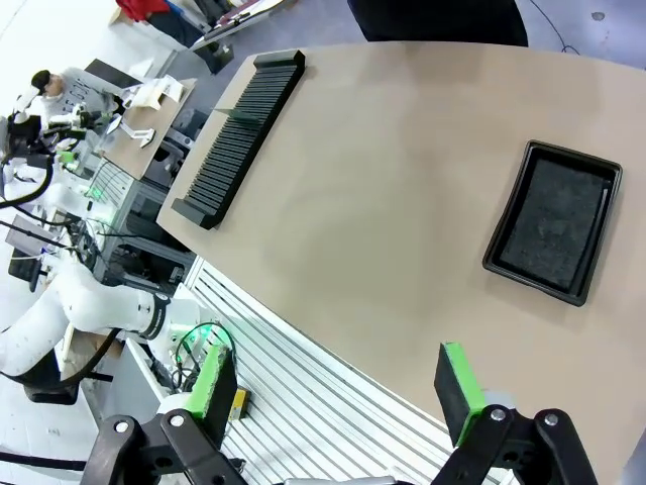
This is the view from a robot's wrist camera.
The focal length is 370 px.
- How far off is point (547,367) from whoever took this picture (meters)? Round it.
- 0.36 m.
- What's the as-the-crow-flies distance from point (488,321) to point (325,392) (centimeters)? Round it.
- 39 cm.
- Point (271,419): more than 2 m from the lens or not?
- No.
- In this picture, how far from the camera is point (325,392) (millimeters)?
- 690 mm.
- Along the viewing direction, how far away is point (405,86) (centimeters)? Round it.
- 62 cm.
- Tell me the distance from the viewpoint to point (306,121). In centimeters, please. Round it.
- 75 cm.
